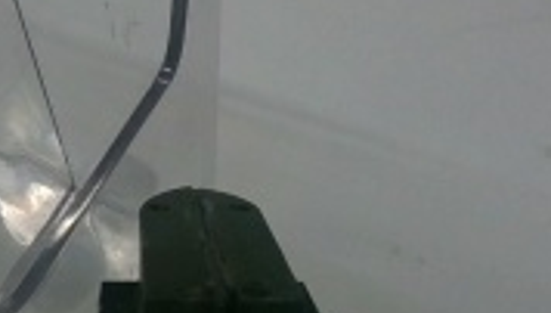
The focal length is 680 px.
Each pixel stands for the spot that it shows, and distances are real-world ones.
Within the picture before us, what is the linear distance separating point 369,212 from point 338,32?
2.43 inches

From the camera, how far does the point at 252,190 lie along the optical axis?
0.179m

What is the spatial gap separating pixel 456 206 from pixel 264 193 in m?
0.048

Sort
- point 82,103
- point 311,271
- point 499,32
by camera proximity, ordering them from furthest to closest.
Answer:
point 499,32 > point 82,103 > point 311,271

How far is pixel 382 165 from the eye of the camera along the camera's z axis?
0.186 metres

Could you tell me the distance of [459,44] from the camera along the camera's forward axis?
0.212 meters

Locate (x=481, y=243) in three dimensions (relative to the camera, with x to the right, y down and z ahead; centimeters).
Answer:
(4.8, 2.1, 17.5)

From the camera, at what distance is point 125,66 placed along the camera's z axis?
0.199 meters

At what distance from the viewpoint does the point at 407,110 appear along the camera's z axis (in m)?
0.197

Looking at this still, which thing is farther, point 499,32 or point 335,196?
point 499,32

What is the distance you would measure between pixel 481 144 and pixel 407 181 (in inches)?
0.93

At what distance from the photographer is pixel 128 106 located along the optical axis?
19.1cm

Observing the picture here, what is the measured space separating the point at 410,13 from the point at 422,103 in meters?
0.034

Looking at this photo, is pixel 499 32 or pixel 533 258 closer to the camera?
pixel 533 258

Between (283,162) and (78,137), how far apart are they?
57 millimetres

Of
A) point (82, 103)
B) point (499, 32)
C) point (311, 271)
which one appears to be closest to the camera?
point (311, 271)

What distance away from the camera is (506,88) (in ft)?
0.668

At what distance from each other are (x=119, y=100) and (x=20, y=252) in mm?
54

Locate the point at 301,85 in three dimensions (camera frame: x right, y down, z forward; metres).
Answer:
(0.006, -0.020, 0.200)

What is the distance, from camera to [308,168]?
184 millimetres

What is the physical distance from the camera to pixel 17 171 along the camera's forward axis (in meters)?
0.175

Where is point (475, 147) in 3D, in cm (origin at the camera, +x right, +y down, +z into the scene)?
(5.1, -0.2, 19.2)
